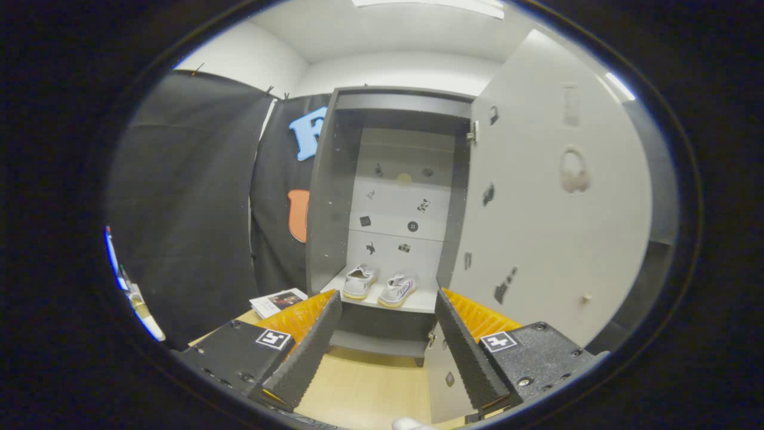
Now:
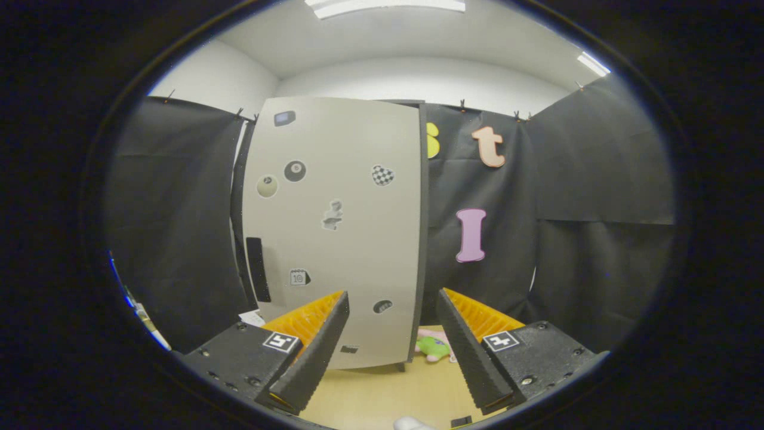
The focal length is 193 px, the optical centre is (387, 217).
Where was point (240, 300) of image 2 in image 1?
[251, 284]
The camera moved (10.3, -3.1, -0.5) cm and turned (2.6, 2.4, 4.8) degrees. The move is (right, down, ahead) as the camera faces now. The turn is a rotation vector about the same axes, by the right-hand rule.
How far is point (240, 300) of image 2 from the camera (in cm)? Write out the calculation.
In image 1: (251, 284)
Lens distortion: too large to triangulate
Depth ≈ 85.3 cm
